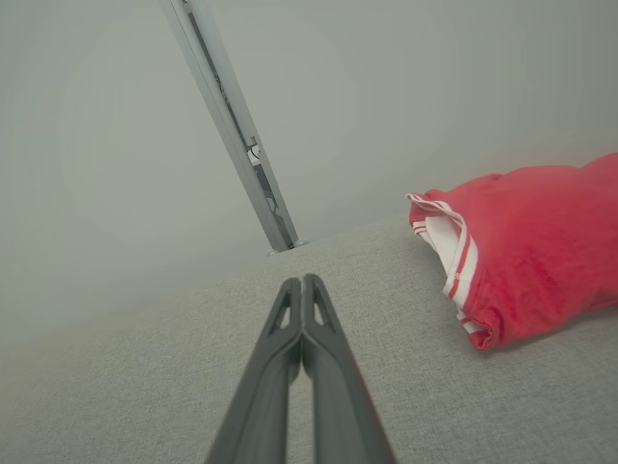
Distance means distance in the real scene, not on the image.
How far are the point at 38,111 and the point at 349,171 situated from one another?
644mm

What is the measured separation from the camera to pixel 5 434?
0.943ft

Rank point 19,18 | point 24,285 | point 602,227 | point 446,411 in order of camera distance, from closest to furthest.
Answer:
point 446,411
point 602,227
point 19,18
point 24,285

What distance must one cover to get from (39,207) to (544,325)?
3.008ft

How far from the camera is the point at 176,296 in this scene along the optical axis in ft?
1.42

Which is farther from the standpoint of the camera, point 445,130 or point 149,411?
point 445,130

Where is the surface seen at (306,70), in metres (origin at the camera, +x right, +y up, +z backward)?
(-0.006, 0.305, -0.625)

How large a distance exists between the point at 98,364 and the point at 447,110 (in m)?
0.72

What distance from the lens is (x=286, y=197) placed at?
72.4 centimetres

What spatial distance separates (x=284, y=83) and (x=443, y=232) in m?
0.48

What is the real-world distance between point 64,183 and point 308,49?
1.921 feet

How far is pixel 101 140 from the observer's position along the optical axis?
2.132 feet

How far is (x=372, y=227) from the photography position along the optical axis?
1.431ft

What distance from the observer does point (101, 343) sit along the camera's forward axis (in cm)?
38.6

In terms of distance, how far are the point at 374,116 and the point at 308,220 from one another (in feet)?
0.85

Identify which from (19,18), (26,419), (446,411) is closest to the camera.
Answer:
(446,411)

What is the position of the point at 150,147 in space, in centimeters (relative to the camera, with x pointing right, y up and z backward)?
(-32.9, 17.4, -66.1)

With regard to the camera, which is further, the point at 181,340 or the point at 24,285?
the point at 24,285

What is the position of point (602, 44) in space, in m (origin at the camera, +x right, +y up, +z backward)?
(0.558, 0.356, -0.618)

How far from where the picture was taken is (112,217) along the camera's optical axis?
71.1 centimetres

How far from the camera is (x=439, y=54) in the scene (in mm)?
622

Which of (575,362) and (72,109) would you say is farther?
(72,109)

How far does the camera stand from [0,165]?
654 millimetres
